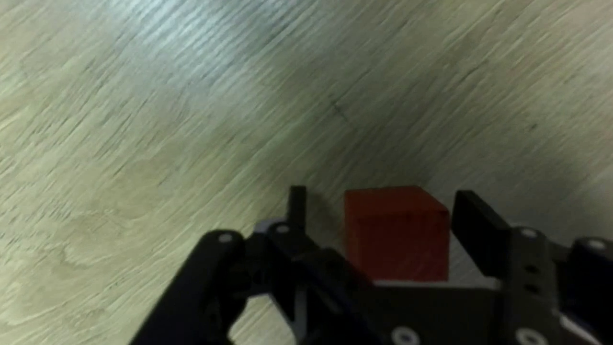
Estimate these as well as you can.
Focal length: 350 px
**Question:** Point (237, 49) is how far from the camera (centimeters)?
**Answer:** 17.1

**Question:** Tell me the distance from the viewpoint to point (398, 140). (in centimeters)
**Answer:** 18.8

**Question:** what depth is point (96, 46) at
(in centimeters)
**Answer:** 16.7

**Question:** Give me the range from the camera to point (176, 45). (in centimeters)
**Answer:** 17.0

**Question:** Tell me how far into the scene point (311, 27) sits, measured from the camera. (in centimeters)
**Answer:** 17.1

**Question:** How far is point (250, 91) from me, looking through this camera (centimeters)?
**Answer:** 17.6

